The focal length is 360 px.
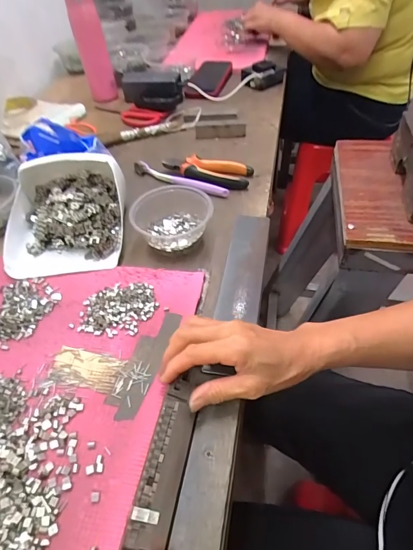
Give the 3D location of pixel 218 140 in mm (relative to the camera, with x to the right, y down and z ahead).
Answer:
(24, -257, 682)

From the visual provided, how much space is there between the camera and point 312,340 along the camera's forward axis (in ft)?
1.093

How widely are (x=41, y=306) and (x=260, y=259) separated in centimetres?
26.8

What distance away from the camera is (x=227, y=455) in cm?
31.2

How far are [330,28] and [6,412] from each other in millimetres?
1016

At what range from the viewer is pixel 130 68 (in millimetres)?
841

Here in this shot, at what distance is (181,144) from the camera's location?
2.300ft

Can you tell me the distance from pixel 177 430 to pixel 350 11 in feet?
3.196

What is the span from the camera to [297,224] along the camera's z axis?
1.630 meters

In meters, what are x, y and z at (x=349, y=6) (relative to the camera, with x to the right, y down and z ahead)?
(0.329, -0.617, 0.819)

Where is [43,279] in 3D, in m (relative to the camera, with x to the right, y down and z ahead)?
(-0.206, 0.006, 0.451)

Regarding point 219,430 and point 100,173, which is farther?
point 100,173

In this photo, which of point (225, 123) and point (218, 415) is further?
point (225, 123)

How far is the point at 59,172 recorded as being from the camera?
531 millimetres

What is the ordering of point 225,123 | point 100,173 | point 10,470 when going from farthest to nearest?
point 225,123 → point 100,173 → point 10,470

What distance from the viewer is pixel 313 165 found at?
1420 mm

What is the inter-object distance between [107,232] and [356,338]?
12.96 inches

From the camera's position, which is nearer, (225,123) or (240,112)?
(225,123)

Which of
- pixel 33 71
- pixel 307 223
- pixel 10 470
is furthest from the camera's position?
pixel 33 71

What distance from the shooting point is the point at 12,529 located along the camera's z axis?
0.272 meters

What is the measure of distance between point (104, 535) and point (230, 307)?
0.786 feet

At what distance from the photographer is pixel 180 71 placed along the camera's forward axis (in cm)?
88.0

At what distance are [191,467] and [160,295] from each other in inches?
7.28
